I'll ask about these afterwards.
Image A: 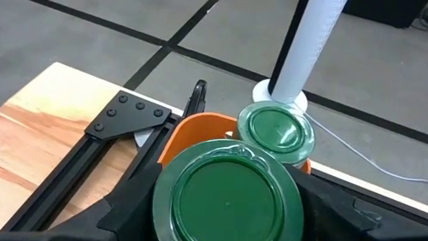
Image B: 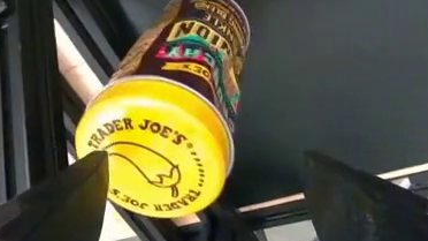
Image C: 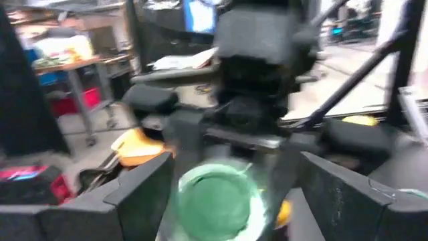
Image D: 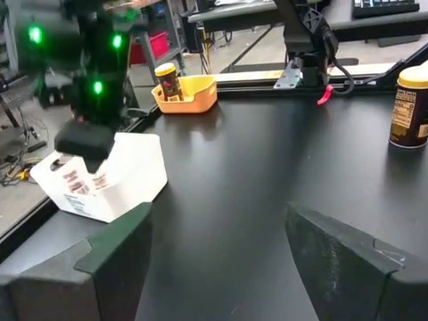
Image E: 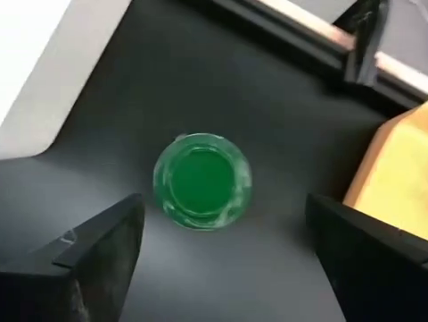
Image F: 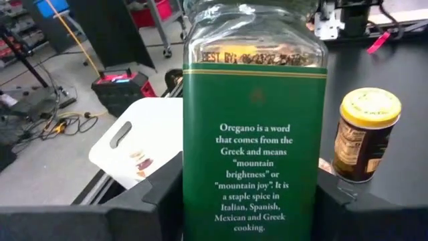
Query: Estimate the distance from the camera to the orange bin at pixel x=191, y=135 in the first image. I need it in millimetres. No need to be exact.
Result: 226 mm
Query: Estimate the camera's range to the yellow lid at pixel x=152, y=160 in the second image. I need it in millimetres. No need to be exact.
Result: 110 mm
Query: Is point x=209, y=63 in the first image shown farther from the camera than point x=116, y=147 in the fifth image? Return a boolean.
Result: true
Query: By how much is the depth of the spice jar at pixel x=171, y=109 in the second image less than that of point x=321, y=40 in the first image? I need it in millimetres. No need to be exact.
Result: 1076 mm
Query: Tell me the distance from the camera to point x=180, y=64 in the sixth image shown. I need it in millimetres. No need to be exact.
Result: 2672 mm
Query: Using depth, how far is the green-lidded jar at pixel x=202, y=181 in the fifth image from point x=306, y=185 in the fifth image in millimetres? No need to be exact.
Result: 142 mm
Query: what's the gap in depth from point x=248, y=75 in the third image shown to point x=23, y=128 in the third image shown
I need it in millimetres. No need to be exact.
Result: 2159 mm
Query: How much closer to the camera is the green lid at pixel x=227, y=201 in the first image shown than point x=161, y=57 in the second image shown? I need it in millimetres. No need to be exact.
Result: 41 mm
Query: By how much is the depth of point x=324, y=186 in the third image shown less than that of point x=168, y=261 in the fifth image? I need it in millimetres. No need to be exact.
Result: 152 mm
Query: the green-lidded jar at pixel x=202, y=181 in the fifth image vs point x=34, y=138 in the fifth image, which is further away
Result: point x=34, y=138 in the fifth image
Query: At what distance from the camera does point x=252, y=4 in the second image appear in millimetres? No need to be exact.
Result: 188 mm
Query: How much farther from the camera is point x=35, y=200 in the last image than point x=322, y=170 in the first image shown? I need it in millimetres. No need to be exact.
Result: 1302 mm
